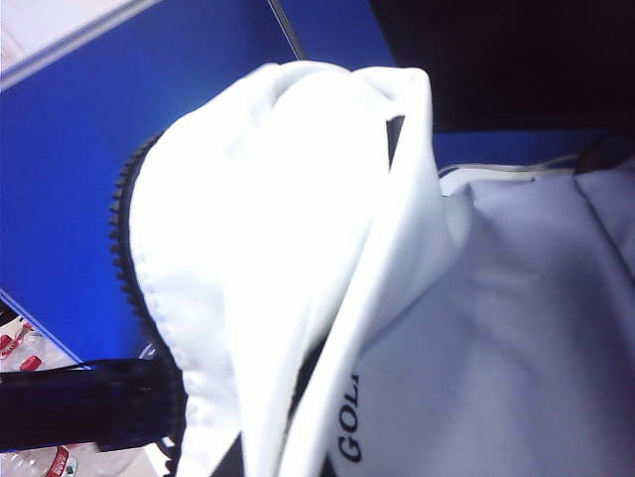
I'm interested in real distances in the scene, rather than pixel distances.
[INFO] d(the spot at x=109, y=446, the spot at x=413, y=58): 42.9 cm
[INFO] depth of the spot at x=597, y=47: 30.6 cm
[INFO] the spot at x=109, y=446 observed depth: 36.8 cm
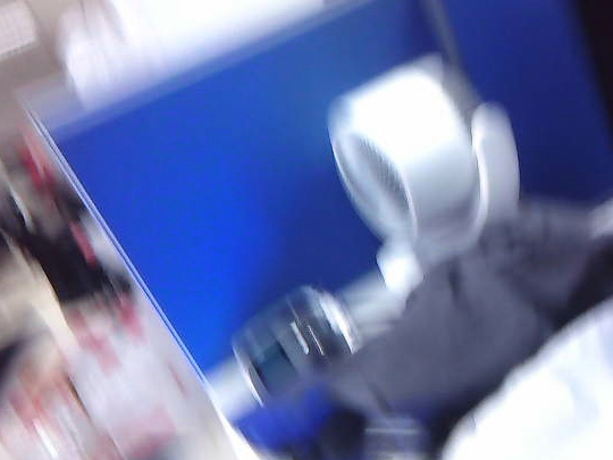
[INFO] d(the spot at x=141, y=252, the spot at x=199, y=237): 7.4 cm
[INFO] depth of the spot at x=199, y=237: 69.0 cm
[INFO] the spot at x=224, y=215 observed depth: 70.0 cm
